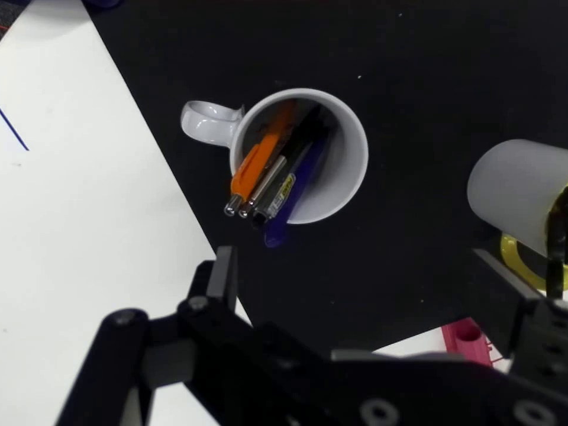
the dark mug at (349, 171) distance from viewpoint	27.9 centimetres.
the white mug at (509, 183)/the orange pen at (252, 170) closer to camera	The orange pen.
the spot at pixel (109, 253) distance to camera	37.7 centimetres.
